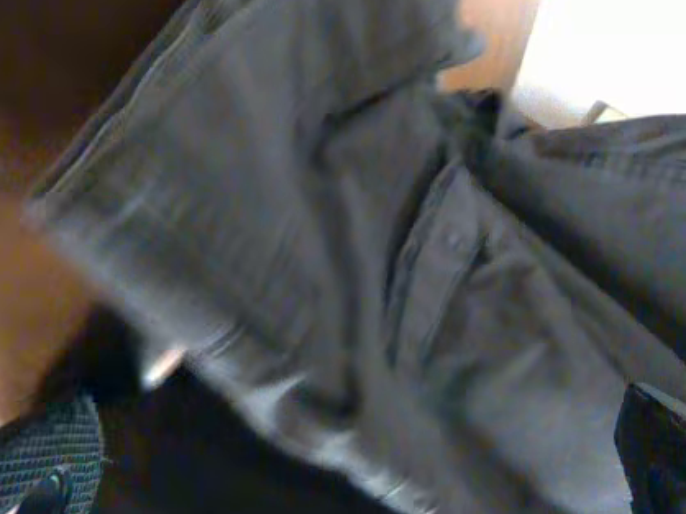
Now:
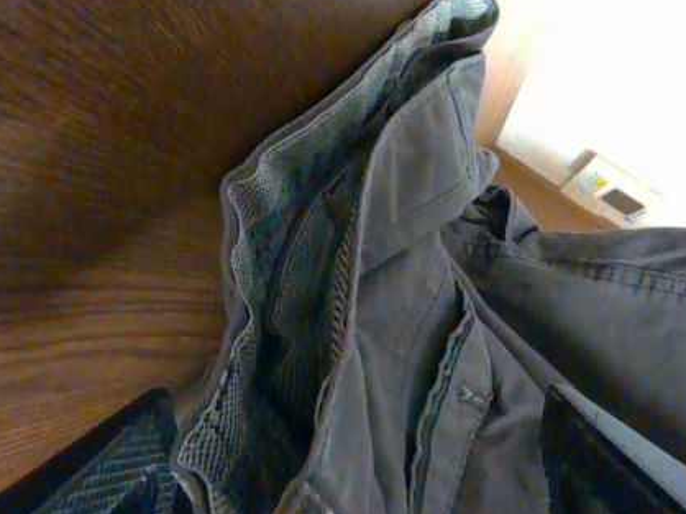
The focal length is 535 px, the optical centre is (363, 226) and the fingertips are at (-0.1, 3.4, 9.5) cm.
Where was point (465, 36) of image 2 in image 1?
out of view
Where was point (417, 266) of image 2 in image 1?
[398, 115]
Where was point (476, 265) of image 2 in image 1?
[470, 161]
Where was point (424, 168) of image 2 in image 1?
[391, 4]
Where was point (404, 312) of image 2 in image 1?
[386, 153]
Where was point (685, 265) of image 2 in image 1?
[677, 149]
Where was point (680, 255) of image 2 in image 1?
[672, 139]
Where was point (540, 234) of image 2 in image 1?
[533, 133]
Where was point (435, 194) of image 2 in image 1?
[407, 33]
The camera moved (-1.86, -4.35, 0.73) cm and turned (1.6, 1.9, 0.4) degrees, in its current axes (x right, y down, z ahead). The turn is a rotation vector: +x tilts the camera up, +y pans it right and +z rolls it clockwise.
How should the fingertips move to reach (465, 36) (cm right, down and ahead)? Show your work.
Same point in image 1: out of view, so can't triangulate
Estimated depth ≈ 22.3 cm
Right of the camera = (x − centre x) × depth ÷ focal length = (465 − 363) × 22.3 ÷ 535 = 4.3 cm
Down from the camera = (y − centre y) × depth ÷ focal length = (36 − 226) × 22.3 ÷ 535 = -7.9 cm
From the fingertips = (right, down, depth) − fingertips = (4.3, -7.9, 22.3) − (-0.1, 3.4, 9.5) = (4.4, -11.3, 12.8) cm
Between the fingers? no
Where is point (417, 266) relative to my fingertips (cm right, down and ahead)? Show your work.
Same point in image 1: (398, 115)
Lens distortion: small
Without the rotation = (398, 115) rotated by (-1.6, -1.9, -0.4) degrees = (379, 130)
Shift in y = 130 − 266 = -136 px
Pixels from centre = 130 − 226 = -96 px
Depth = (focal length × move down − pixels from centre × move ahead) ÷ shift = (535 × (-4.35) − (-96) × 0.73) ÷ (-136) = (-2327.25 − (-70.08)) ÷ (-136) = -2257.17 ÷ (-136) = 16.6 cm
Right of the camera = (x − centre x) × depth ÷ focal length = (417 − 363) × 16.6 ÷ 535 = 1.7 cm
Down from the camera = (y − centre y) × depth ÷ focal length = (266 − 226) × 16.6 ÷ 535 = 1.2 cm
From the fingertips = (right, down, depth) − fingertips = (1.7, 1.2, 16.6) − (-0.1, 3.4, 9.5) = (1.8, -2.2, 7.1) cm
Between the fingers? no
